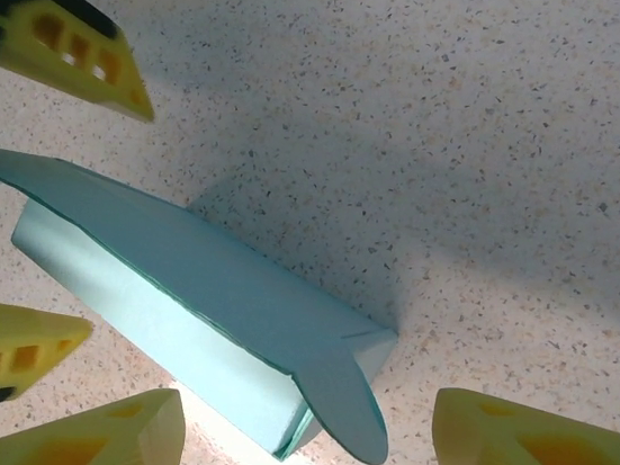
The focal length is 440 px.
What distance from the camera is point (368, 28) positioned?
0.869ft

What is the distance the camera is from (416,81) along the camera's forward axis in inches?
9.81

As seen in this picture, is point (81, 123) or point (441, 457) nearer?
point (441, 457)

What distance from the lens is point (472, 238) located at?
0.735ft

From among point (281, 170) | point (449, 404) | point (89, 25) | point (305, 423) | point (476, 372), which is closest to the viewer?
point (449, 404)

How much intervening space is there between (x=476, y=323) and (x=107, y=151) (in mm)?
268

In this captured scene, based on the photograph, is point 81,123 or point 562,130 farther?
point 81,123

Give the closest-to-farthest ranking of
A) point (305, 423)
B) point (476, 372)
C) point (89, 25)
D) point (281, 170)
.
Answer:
point (305, 423)
point (89, 25)
point (476, 372)
point (281, 170)

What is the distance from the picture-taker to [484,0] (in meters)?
0.245

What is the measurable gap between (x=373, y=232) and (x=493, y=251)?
0.061 meters

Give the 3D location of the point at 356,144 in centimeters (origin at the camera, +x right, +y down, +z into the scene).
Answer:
(2.6, -5.0, 25.4)

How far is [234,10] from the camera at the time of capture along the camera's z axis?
0.300m

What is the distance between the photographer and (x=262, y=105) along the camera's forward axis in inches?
10.97

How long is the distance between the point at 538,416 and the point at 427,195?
0.559 feet

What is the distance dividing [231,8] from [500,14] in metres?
0.171

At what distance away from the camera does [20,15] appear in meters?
0.134

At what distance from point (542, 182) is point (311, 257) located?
12.4 centimetres

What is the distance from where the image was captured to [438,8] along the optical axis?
0.253m

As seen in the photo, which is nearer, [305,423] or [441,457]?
[441,457]

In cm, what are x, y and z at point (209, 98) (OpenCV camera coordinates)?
(-6.6, -8.9, 29.3)

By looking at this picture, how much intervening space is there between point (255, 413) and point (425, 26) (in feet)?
0.740

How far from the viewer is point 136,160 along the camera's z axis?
303mm

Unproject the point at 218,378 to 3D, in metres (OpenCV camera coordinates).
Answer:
(-0.030, 0.048, 0.142)
